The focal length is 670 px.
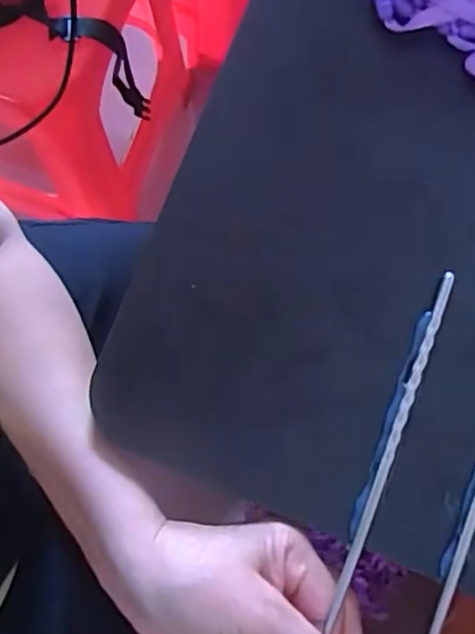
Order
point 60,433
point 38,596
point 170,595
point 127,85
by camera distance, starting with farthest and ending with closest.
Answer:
1. point 127,85
2. point 38,596
3. point 60,433
4. point 170,595

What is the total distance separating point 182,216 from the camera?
0.359 metres

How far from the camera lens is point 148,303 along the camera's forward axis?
1.140ft

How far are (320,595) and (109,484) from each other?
0.378 ft

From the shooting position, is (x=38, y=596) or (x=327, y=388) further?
(x=38, y=596)

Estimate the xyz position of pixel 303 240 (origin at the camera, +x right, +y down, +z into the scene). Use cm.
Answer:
(3.4, -4.1, 35.4)

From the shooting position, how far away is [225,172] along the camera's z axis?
361 mm

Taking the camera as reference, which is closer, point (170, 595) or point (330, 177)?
point (170, 595)

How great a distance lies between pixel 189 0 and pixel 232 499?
3.031 ft

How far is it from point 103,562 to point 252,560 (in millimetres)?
72

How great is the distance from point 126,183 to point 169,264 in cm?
63.4

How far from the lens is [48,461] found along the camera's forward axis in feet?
1.132

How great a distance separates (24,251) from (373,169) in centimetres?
20.3

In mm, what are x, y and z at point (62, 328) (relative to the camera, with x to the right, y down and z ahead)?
(-98, 6, 370)

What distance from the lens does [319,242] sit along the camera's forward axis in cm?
35.4

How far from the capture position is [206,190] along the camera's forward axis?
36.0cm

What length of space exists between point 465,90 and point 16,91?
460 millimetres

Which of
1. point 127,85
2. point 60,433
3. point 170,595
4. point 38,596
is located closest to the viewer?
point 170,595

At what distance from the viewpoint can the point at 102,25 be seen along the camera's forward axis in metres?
0.654

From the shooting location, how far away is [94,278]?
0.529 metres

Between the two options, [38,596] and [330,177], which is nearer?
[330,177]

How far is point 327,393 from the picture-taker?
0.353m

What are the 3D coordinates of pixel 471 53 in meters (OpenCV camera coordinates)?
(0.128, -0.145, 0.373)
